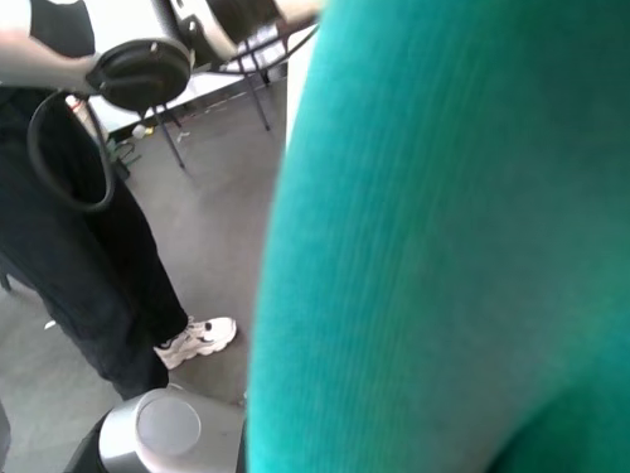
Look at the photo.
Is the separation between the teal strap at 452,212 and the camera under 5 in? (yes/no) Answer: Yes.
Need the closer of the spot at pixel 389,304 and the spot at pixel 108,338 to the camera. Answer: spot at pixel 389,304
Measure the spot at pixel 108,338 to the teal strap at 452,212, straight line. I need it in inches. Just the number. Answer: 39.5
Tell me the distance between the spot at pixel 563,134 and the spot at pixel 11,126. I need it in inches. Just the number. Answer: 34.0
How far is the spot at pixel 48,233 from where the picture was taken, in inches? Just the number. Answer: 32.6
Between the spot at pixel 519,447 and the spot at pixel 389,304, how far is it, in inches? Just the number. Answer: 1.1
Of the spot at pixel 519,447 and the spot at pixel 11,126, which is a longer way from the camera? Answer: spot at pixel 11,126
